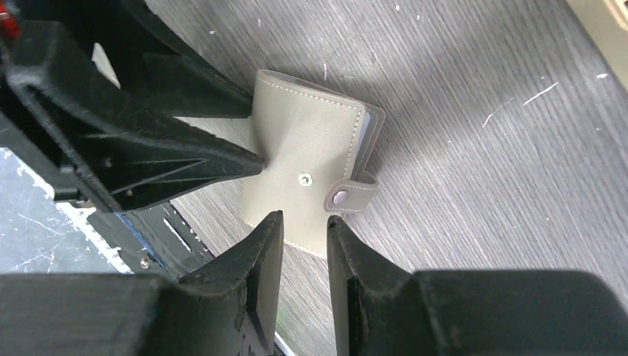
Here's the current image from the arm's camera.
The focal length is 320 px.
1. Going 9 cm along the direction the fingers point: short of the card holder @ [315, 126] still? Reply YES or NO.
NO
